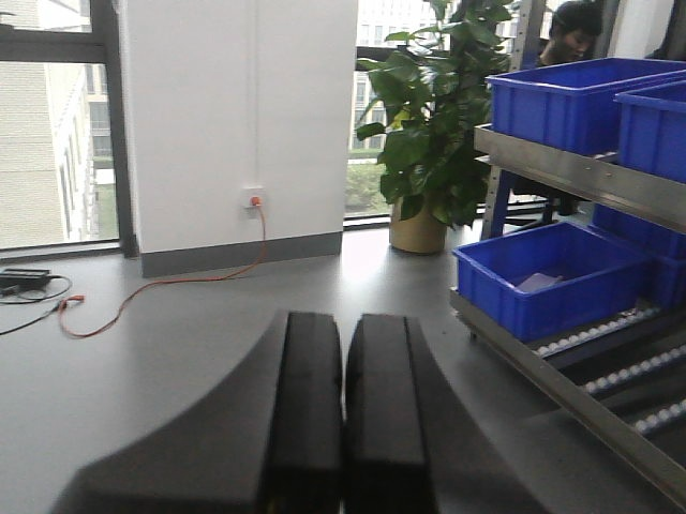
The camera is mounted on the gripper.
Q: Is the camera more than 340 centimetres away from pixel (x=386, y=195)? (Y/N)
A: N
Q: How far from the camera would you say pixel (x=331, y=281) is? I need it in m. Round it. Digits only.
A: 2.22
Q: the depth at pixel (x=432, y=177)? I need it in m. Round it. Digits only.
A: 2.24
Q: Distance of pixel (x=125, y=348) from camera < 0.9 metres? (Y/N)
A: N
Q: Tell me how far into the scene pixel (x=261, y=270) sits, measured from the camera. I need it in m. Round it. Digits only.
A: 2.27
